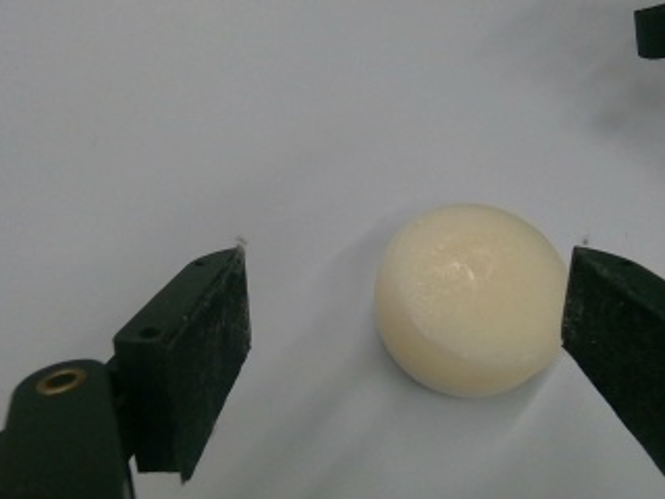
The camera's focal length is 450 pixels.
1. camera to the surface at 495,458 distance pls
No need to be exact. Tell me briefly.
0.15 m.
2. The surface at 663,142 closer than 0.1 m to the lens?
no
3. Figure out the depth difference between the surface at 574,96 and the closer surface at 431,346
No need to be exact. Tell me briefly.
Around 0.11 m deeper.
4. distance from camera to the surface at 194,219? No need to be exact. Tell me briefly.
About 0.20 m.
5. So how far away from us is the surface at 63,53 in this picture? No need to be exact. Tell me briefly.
About 0.26 m from the camera.
